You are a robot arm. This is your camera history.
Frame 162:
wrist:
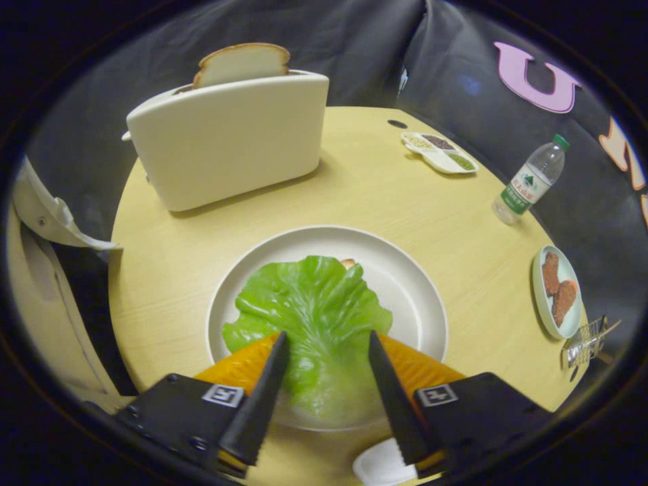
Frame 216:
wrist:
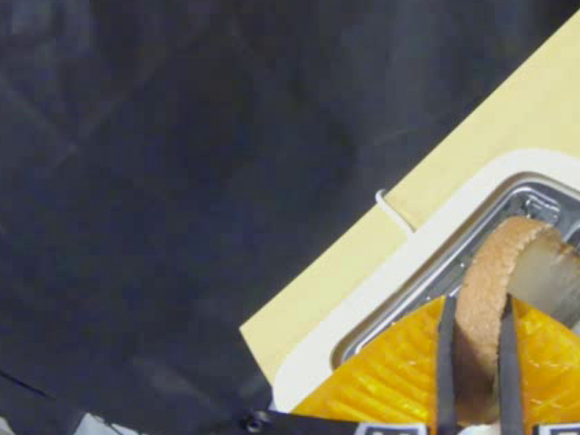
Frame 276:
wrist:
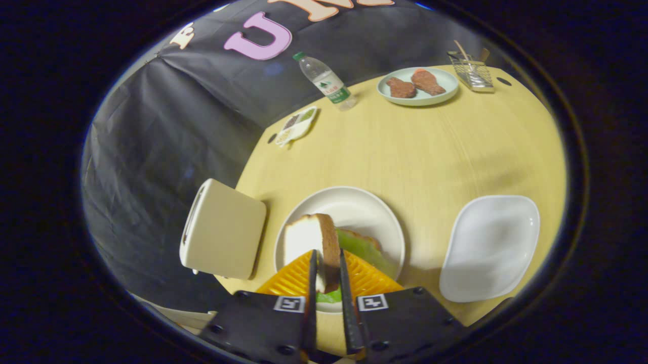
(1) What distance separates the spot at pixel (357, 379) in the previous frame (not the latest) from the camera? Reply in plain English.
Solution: Its depth is about 105 millimeters.
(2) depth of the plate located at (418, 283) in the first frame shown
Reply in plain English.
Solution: I'd say 192 millimeters.
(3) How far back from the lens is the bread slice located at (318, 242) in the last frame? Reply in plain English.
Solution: It's roughly 132 millimeters from the lens.
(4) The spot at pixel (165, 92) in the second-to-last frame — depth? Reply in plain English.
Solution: Roughly 629 millimeters.
